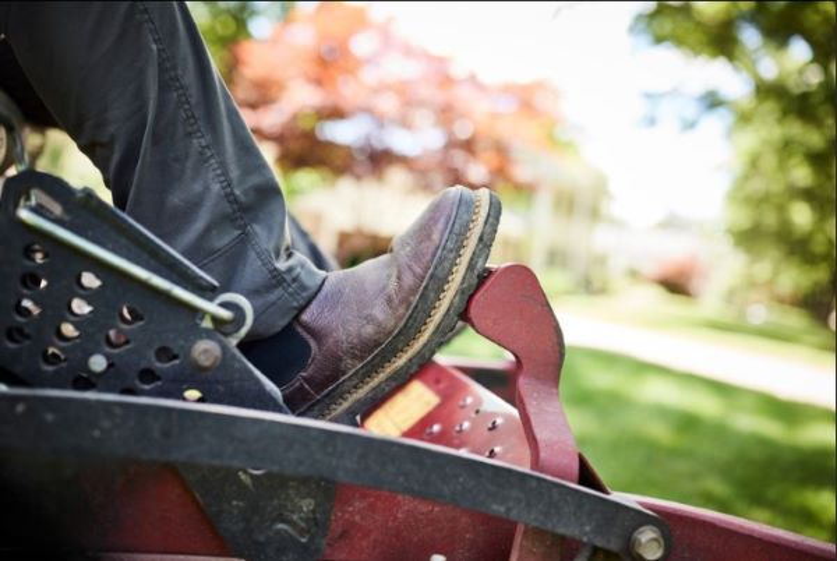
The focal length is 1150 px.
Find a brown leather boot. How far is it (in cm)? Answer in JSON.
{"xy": [391, 307], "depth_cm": 108.7}
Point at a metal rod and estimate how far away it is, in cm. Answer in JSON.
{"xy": [123, 265], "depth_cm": 92.2}
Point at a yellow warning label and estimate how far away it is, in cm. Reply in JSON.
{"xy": [402, 410], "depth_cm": 139.6}
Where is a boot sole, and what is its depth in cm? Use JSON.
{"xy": [423, 313], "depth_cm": 107.6}
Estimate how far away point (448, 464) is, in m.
0.937
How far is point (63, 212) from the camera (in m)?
0.916
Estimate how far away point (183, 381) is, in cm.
95.5
